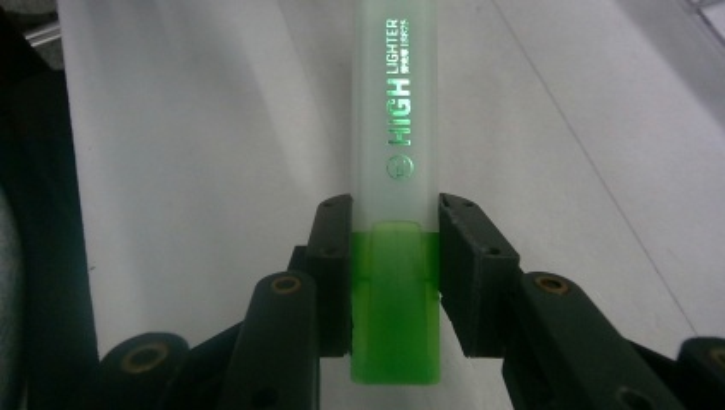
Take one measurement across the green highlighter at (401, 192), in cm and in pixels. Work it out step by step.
Actual size ≈ 1.9 cm
Edge pixels: (354, 192), (436, 192)
Size in pixels = 436 − 354 = 82 px
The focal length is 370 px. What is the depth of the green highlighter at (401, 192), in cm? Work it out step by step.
Distance = focal length × actual size / size in pixels = 370 × 1.9 / 82 = 8.6 cm
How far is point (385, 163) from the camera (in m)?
0.084
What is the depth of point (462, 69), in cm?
15.9
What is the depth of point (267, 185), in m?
0.151
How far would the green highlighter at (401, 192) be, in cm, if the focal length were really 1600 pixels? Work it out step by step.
Distance = focal length × actual size / size in pixels = 1600 × 1.9 / 82 = 37.1 cm
